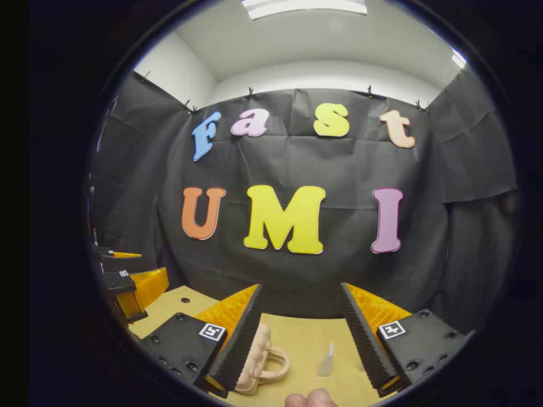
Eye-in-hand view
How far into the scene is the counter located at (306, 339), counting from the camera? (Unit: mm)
551 millimeters.
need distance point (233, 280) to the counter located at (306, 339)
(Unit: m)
0.526 meters.
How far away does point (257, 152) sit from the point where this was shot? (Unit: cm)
98.3 centimeters.
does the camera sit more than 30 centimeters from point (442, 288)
Yep.
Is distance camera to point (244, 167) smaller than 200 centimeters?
Yep.
